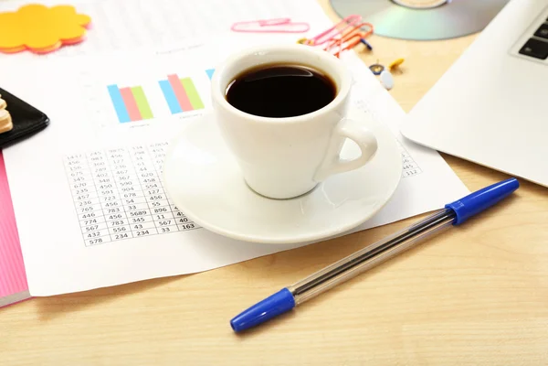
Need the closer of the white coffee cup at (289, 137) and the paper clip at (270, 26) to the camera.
the white coffee cup
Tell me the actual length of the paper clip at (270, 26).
4.6 cm
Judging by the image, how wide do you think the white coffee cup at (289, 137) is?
6.7 cm
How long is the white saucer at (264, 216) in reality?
9.9 cm
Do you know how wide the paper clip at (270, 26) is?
0.7 cm
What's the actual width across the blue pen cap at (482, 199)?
0.8 cm
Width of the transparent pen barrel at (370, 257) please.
0.8 cm
